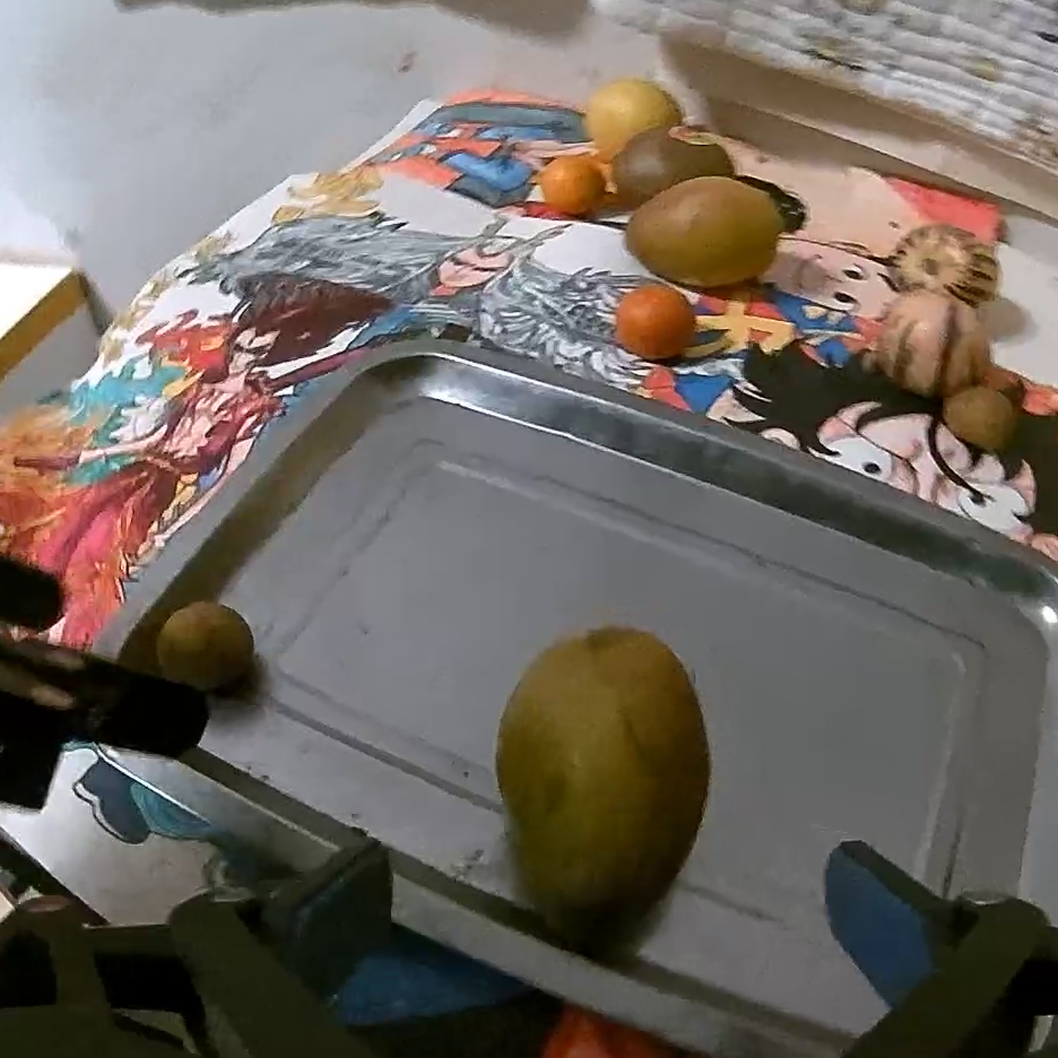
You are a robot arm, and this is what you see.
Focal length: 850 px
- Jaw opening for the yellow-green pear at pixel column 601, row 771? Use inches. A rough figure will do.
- About 2 in.
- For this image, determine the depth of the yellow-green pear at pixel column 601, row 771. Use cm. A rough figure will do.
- Somewhere near 19 cm.
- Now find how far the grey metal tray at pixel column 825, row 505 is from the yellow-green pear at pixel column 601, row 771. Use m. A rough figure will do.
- The distance is about 0.16 m.
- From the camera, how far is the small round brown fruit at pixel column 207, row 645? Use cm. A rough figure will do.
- Approximately 23 cm.
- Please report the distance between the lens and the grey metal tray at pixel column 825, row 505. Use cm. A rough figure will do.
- About 29 cm from the camera.
